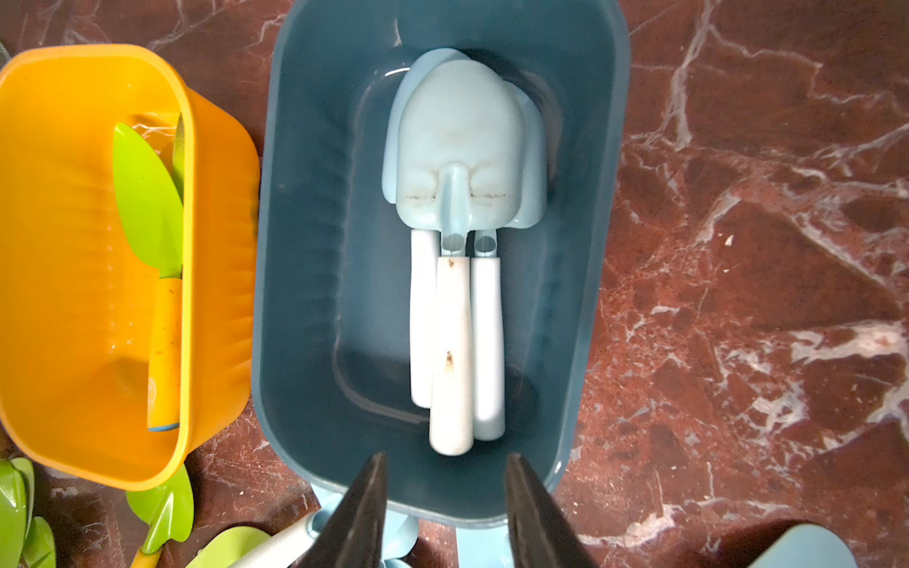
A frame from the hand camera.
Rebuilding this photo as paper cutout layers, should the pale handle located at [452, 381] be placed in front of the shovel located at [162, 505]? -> yes
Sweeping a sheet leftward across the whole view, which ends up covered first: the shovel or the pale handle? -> the pale handle
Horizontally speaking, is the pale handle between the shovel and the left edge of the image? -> no
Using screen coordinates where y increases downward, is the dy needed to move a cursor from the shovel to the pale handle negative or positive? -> negative
